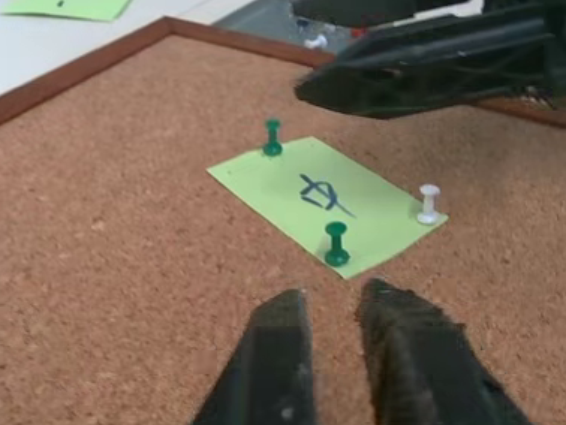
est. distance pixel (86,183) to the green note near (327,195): 3.4 inches.
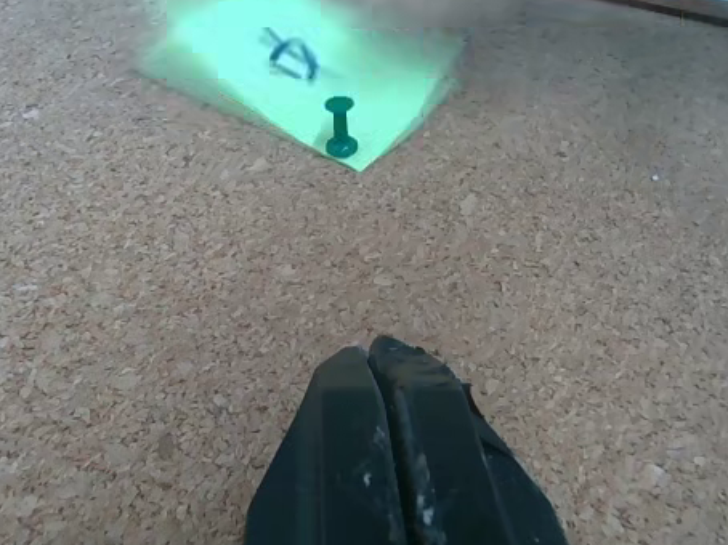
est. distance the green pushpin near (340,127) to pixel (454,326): 2.5 inches.
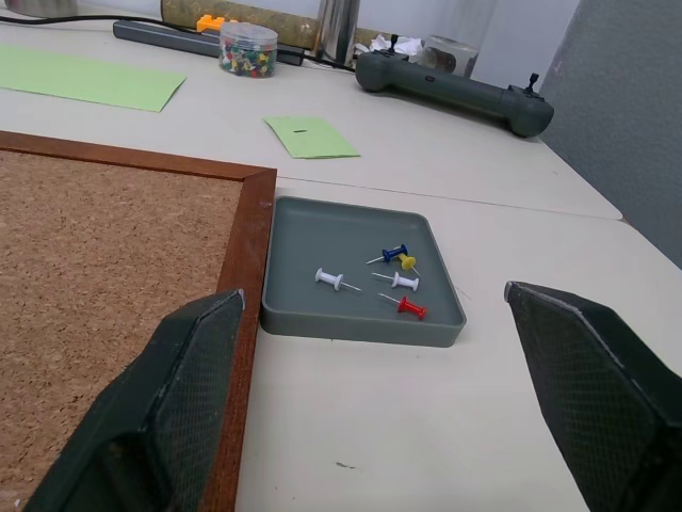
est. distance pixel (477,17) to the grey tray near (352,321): 23.5 inches.
